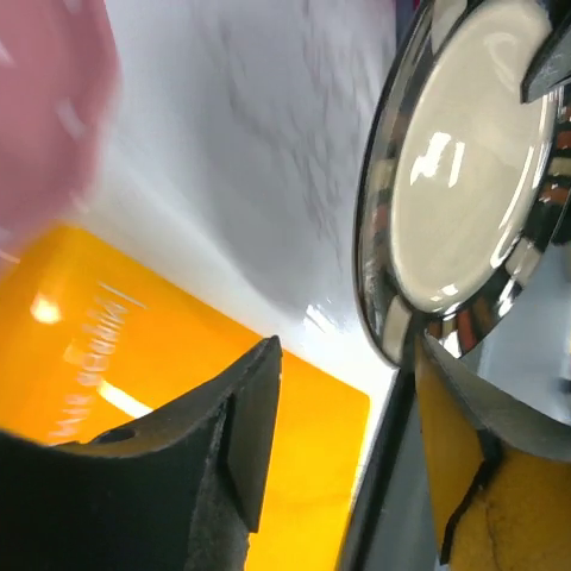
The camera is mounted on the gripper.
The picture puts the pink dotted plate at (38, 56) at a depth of 183 millimeters.
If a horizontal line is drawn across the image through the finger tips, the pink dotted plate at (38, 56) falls above it.
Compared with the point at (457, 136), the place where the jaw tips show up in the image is lower.
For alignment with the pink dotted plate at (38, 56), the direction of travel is left.
